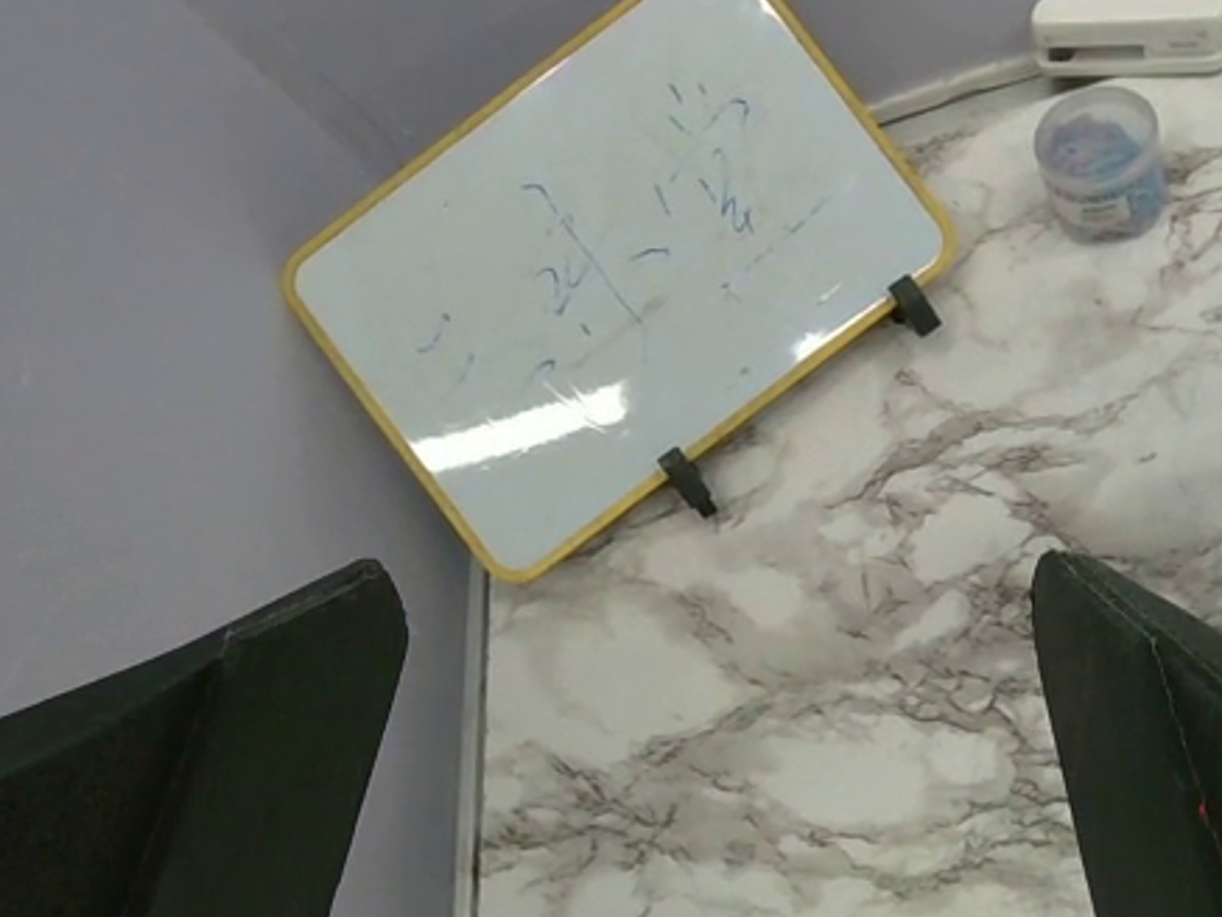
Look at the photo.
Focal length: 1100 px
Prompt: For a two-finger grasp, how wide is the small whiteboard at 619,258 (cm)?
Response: 21.1 cm.

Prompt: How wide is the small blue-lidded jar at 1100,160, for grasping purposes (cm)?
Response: 5.7 cm.

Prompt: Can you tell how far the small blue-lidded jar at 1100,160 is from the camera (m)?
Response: 0.528 m.

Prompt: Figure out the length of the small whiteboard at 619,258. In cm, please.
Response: 29.9 cm.

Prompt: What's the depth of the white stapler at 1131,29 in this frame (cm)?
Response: 58.3 cm.

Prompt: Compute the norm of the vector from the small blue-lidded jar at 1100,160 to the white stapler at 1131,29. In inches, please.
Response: 4.2 in.

